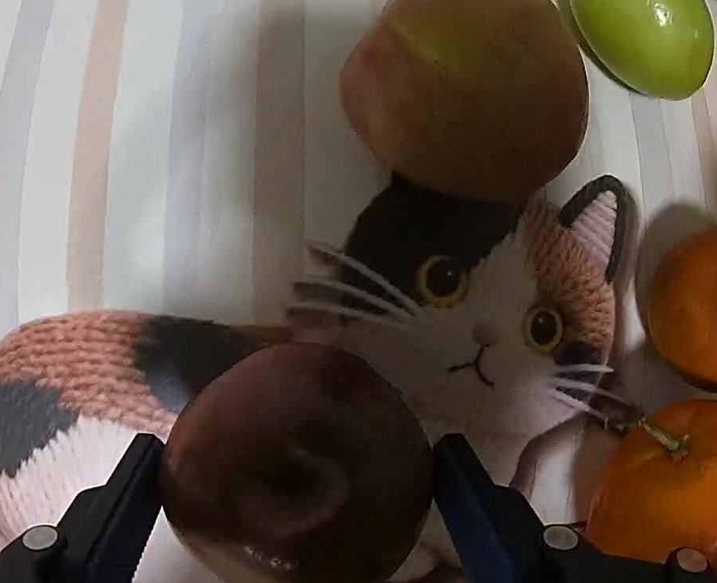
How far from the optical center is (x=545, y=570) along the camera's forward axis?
0.067 m

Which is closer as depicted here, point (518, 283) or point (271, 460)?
point (271, 460)

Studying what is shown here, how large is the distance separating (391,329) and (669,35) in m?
0.121

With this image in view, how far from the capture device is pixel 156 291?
0.121 m

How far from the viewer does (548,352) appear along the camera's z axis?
5.17 inches

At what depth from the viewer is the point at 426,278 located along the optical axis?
12.8 cm

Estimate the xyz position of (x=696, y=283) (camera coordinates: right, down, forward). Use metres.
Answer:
(0.102, -0.003, 0.120)

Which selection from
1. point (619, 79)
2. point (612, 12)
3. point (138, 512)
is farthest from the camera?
point (619, 79)

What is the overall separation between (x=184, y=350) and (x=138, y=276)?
2.4 centimetres

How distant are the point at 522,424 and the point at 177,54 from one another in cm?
14.5

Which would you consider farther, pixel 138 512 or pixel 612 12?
pixel 612 12

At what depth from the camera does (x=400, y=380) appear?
12.7 centimetres

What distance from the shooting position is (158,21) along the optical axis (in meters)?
0.121

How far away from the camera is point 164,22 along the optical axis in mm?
122

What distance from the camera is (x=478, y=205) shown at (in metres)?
0.130

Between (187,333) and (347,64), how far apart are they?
84 mm

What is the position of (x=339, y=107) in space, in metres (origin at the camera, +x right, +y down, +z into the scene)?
(-0.004, -0.050, 0.126)

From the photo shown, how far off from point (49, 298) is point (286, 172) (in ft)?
0.249

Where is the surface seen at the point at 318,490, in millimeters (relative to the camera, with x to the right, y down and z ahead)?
(-7, 38, 87)

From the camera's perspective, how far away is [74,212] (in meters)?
0.118

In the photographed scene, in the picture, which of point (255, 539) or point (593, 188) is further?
point (593, 188)

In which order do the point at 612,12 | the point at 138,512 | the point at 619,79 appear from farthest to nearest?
the point at 619,79 → the point at 612,12 → the point at 138,512

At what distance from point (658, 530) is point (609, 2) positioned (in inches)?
5.94
